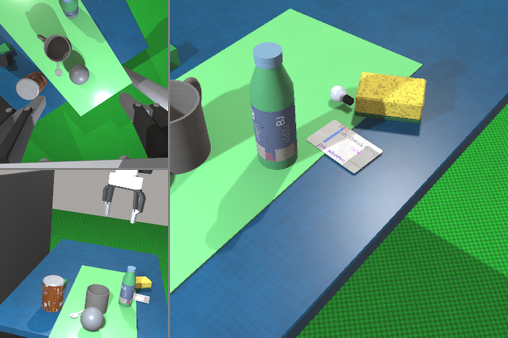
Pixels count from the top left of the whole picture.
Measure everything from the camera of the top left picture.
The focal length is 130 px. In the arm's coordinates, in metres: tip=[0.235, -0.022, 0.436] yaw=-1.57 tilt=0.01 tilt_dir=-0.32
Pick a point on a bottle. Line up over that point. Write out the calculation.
Bottle: pixel (69, 7)
Where the gripper would land: (80, 59)
Offset right in the picture ~ -0.023 m
Offset up in the picture ~ 0.143 m
Picture right, in the arm's axes = (cos(yaw), sin(yaw)) = (cos(-1.57), sin(-1.57)) = (0.001, -1.000)
Picture up, in the arm's axes = (-sin(yaw), cos(yaw)) = (1.000, 0.001)
Move = offset right * picture right + offset up * picture up = -0.023 * (0.001, -1.000) + 0.143 * (1.000, 0.001) = (0.143, 0.023) m
New position = tip + move = (0.235, -0.022) + (0.143, 0.023) = (0.378, 0.001) m
Distance to move = sqrt(0.143**2 + 0.023**2) = 0.145 m
Lined up before moving (within 0.02 m)? 0.145 >= 0.02, so no
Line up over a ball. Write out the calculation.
Ball: pixel (79, 74)
Where the gripper would land: (80, 59)
Offset right in the picture ~ -0.007 m
Offset up in the picture ~ -0.039 m
Picture right, in the arm's axes = (cos(yaw), sin(yaw)) = (cos(-1.57), sin(-1.57)) = (0.001, -1.000)
Picture up, in the arm's axes = (-sin(yaw), cos(yaw)) = (1.000, 0.001)
Move = offset right * picture right + offset up * picture up = -0.007 * (0.001, -1.000) + (-0.039) * (1.000, 0.001) = (-0.039, 0.007) m
New position = tip + move = (0.235, -0.022) + (-0.039, 0.007) = (0.196, -0.015) m
Distance to move = sqrt((-0.039)**2 + 0.007**2) = 0.040 m
Lined up before moving (within 0.02 m)? 0.040 >= 0.02, so no
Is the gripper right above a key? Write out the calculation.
Key: pixel (58, 71)
Where the gripper would land: (80, 59)
Offset right in the picture ~ -0.088 m
Offset up in the picture ~ -0.039 m
Picture right, in the arm's axes = (cos(yaw), sin(yaw)) = (cos(-1.57), sin(-1.57)) = (0.001, -1.000)
Picture up, in the arm's axes = (-sin(yaw), cos(yaw)) = (1.000, 0.001)
Move = offset right * picture right + offset up * picture up = -0.088 * (0.001, -1.000) + (-0.039) * (1.000, 0.001) = (-0.039, 0.088) m
New position = tip + move = (0.235, -0.022) + (-0.039, 0.088) = (0.196, 0.066) m
Distance to move = sqrt((-0.039)**2 + 0.088**2) = 0.096 m
Lined up (within 0.02 m)? 0.096 >= 0.02, so no
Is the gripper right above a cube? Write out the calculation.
Cube: pixel (4, 60)
Where the gripper would land: (80, 59)
Offset right in the picture ~ -0.268 m
Offset up in the picture ~ 0.011 m
Picture right, in the arm's axes = (cos(yaw), sin(yaw)) = (cos(-1.57), sin(-1.57)) = (0.001, -1.000)
Picture up, in the arm's axes = (-sin(yaw), cos(yaw)) = (1.000, 0.001)
Move = offset right * picture right + offset up * picture up = -0.268 * (0.001, -1.000) + 0.011 * (1.000, 0.001) = (0.011, 0.268) m
New position = tip + move = (0.235, -0.022) + (0.011, 0.268) = (0.246, 0.246) m
Distance to move = sqrt(0.011**2 + 0.268**2) = 0.268 m
Lined up (within 0.02 m)? 0.268 >= 0.02, so no
